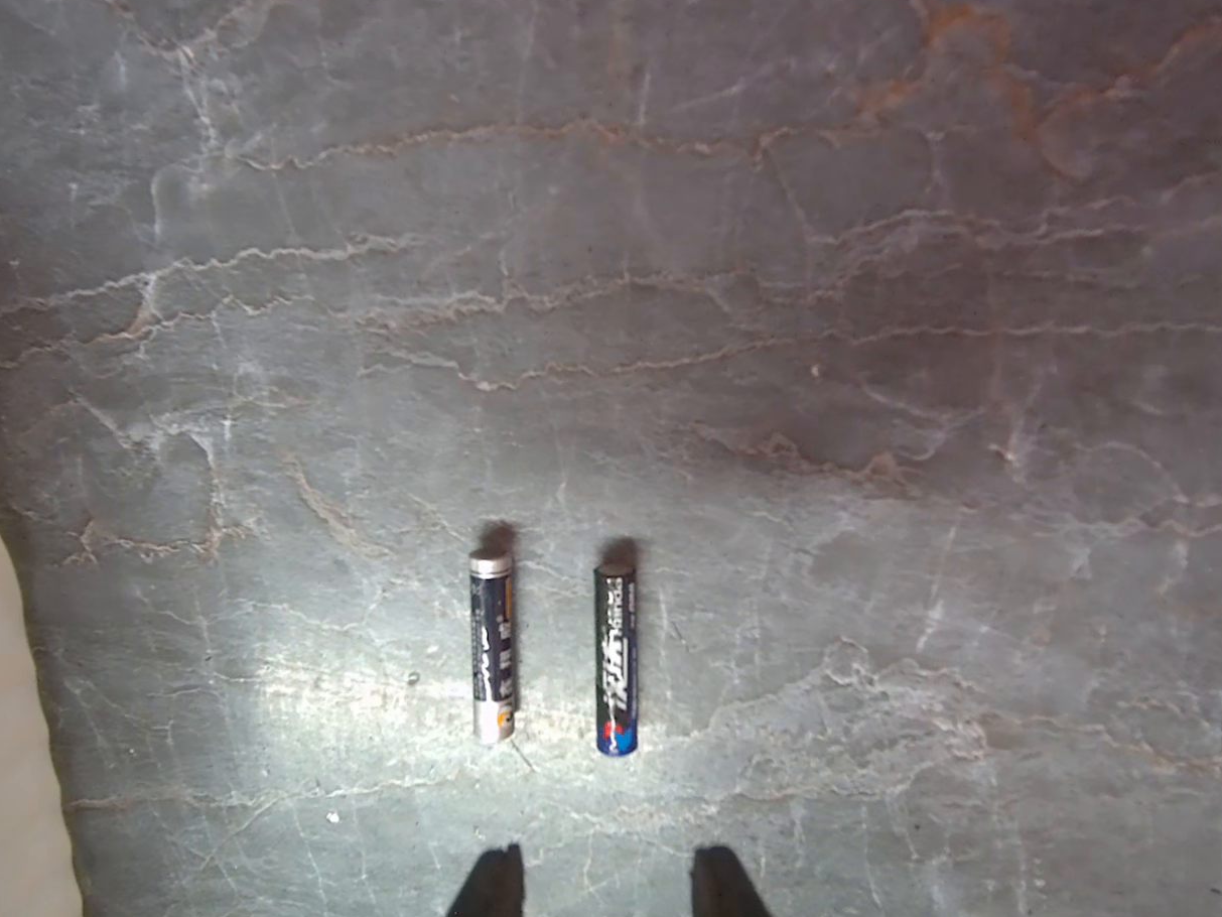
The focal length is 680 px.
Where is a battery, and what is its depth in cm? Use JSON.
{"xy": [491, 564], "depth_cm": 15.1}
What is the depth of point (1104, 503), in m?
0.153
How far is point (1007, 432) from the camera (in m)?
0.150
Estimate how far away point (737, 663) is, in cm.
16.4
